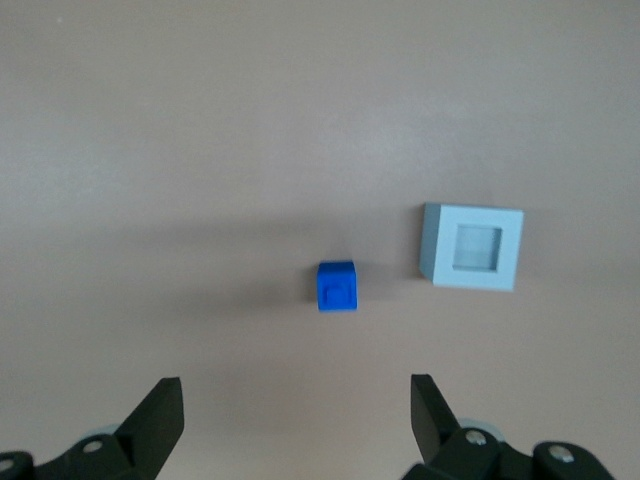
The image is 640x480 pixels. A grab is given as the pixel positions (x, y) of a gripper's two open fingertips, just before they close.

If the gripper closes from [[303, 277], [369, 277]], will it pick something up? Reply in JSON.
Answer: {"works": true}

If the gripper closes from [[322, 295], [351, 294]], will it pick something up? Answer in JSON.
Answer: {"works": false, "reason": "too_narrow"}

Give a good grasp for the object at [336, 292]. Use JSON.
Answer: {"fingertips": [[310, 286], [363, 284]]}

